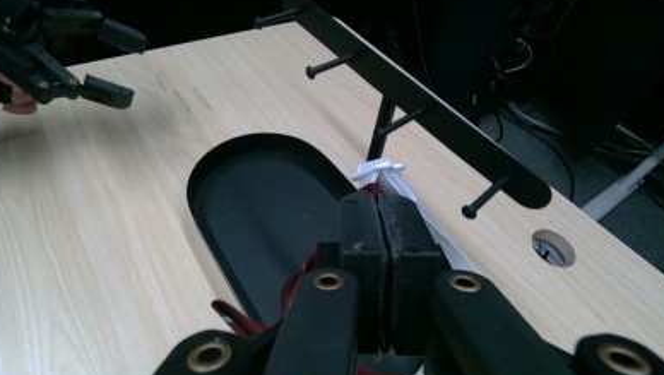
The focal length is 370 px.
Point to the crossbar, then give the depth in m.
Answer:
(420, 108), 0.235 m

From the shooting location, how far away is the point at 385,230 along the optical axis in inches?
3.49

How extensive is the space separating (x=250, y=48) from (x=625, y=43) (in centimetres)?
132.1

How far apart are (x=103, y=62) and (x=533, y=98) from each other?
5.936 feet

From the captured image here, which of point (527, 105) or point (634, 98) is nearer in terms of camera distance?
point (634, 98)

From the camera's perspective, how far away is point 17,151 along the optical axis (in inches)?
16.14

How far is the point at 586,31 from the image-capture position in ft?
4.709

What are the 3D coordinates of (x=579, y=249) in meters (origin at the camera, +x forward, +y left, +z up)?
(0.413, -0.279, -0.070)

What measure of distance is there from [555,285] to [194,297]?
356 millimetres

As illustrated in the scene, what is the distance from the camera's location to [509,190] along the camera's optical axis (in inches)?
8.49

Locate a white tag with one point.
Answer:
(382, 170)

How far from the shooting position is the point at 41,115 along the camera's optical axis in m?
0.450

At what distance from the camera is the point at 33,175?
0.392 metres

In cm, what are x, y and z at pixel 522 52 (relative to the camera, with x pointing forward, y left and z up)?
(153.1, -79.1, 56.0)

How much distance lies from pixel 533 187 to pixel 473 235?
0.706 feet

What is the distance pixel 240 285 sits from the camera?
338 millimetres

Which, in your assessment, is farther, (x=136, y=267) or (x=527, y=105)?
(x=527, y=105)

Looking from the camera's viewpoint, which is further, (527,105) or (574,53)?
(527,105)

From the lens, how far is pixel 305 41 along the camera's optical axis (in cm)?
63.6
